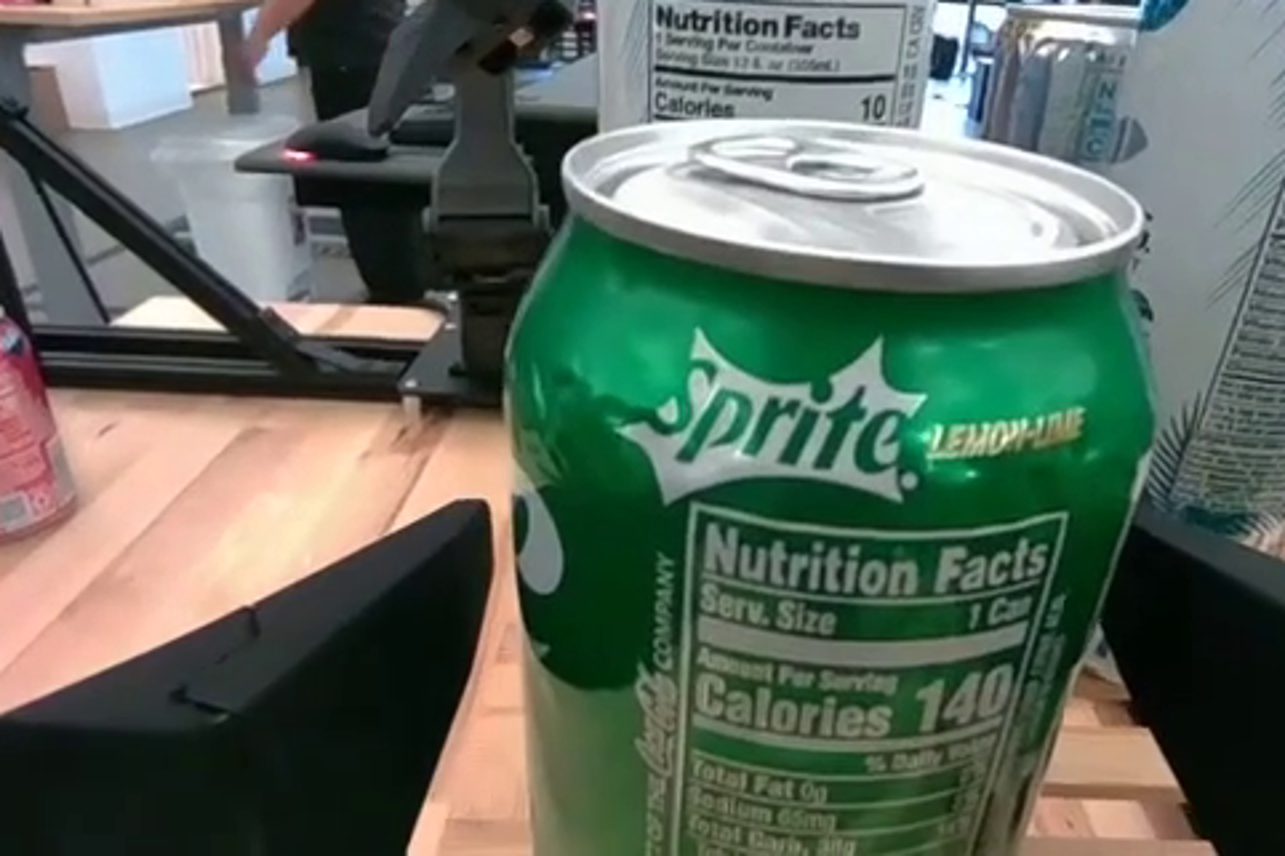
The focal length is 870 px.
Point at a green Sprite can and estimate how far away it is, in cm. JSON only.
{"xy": [830, 484], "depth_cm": 6.7}
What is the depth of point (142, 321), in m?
0.756
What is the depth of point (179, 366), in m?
0.648
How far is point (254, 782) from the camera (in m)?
0.062
